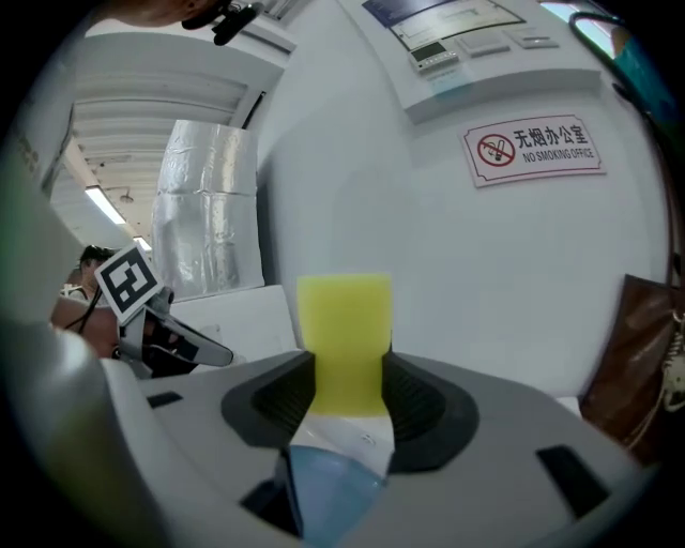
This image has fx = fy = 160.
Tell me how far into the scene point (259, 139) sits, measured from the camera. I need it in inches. It's 29.5 in away.
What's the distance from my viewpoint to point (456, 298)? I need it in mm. Estimated at 245 mm.
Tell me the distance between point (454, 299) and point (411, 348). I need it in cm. Approximately 13.3 cm.
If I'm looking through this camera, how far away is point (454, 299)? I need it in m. 0.247 m from the camera.
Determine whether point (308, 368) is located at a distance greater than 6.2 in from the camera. no
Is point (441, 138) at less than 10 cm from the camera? no
